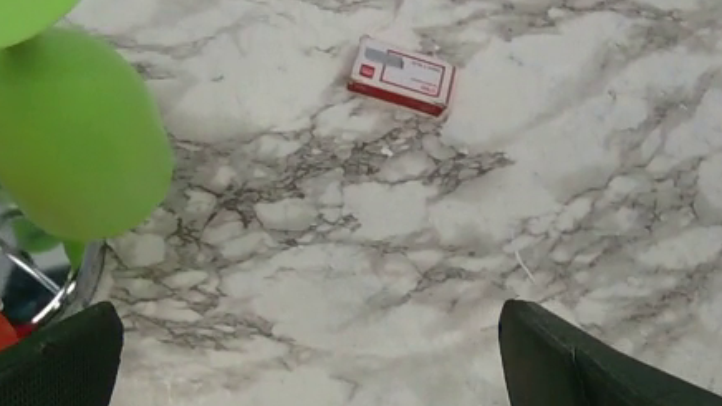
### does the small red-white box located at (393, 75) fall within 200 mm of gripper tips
Nope.

